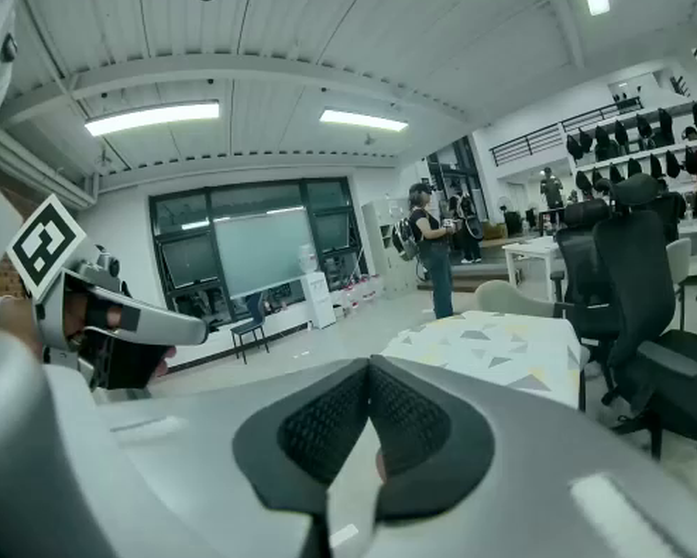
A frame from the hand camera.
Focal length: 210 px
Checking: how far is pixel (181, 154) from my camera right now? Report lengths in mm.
around 2310 millimeters
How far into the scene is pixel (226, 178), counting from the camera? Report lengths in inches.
around 118.7 inches
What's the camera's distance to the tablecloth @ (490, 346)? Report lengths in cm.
around 58.3 centimeters
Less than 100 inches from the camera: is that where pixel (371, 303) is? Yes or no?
no
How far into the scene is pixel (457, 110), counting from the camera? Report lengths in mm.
around 2536 millimeters
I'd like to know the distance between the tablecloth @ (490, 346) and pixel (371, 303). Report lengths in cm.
around 332.6 centimeters
